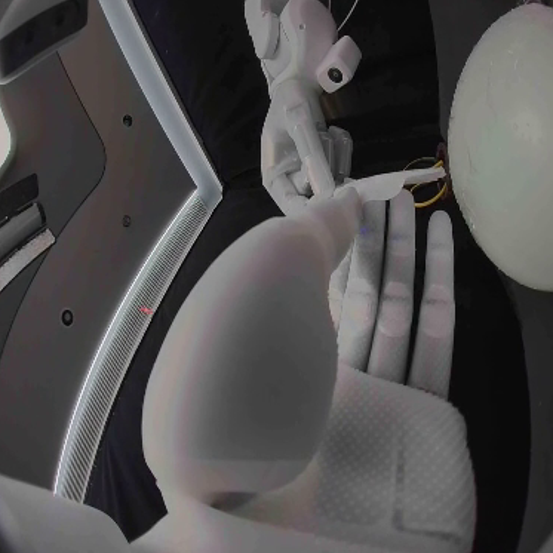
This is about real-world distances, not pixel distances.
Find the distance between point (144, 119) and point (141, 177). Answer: approx. 33.2 centimeters
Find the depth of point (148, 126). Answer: approx. 107.8 centimeters
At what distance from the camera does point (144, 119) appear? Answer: approx. 104.5 centimeters
